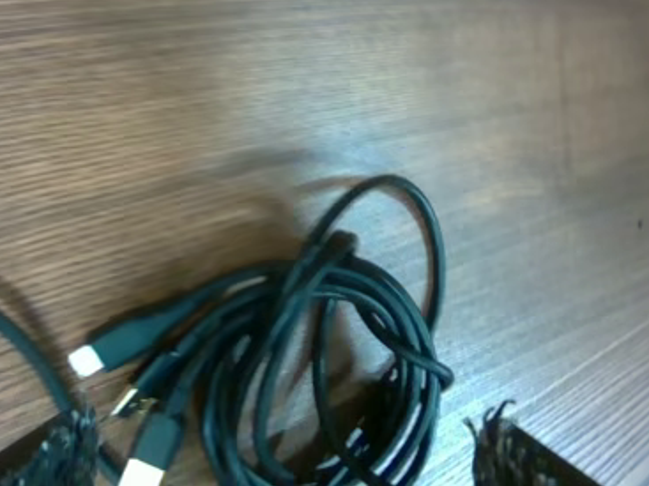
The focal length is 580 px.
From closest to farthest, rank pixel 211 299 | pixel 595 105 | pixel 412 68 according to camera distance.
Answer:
1. pixel 211 299
2. pixel 412 68
3. pixel 595 105

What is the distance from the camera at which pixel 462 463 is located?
316mm

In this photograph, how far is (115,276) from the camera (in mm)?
203

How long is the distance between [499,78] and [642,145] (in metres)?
0.15

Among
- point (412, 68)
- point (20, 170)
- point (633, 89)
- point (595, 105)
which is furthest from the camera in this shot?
point (633, 89)

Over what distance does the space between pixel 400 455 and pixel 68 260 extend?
0.16m

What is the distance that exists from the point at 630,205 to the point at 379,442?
0.26 m

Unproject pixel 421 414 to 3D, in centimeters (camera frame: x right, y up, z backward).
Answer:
(4.3, -7.6, -25.6)

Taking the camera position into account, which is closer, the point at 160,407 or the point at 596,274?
the point at 160,407

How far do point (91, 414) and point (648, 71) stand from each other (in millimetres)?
410

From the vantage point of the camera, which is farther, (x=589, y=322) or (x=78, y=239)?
(x=589, y=322)

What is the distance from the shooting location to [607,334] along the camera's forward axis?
39.3 centimetres

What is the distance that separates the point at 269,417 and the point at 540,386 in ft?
0.66

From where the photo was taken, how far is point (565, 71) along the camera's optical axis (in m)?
0.35

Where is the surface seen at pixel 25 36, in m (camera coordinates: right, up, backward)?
(-0.098, 0.068, -0.181)

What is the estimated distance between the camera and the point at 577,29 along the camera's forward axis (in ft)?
1.16

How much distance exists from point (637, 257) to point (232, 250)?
0.31 m

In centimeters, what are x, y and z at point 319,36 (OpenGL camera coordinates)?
(-0.3, 8.9, -24.7)

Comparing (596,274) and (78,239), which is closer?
(78,239)

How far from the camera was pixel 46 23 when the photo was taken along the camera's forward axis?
0.607ft

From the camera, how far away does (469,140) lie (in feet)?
1.00

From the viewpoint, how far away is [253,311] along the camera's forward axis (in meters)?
0.21

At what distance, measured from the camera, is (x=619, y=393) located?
16.06 inches
